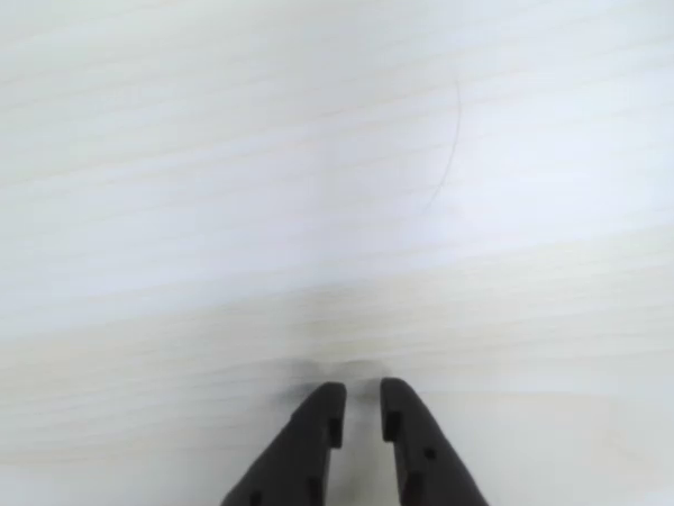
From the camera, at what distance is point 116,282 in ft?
0.409

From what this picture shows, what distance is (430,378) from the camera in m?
0.118

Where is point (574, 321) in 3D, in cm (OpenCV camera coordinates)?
(6.8, 2.0, 11.8)

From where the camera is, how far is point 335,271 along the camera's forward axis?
12.2 centimetres

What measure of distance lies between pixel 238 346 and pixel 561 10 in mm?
142

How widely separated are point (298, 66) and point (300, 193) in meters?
0.040

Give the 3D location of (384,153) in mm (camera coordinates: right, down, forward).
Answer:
(15, -31, 124)

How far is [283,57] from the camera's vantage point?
0.419 ft

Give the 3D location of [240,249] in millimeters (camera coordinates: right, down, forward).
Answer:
(-31, -1, 124)

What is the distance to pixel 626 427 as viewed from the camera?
0.115 meters

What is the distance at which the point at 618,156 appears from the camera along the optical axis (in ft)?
0.398

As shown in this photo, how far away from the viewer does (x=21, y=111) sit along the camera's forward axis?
0.130 m

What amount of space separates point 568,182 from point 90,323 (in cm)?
15.6

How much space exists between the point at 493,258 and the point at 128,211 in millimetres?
117

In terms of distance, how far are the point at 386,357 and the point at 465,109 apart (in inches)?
3.10

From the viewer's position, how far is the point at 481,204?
121 millimetres

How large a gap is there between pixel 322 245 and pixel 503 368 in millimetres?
65

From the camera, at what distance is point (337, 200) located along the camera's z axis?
0.124 metres
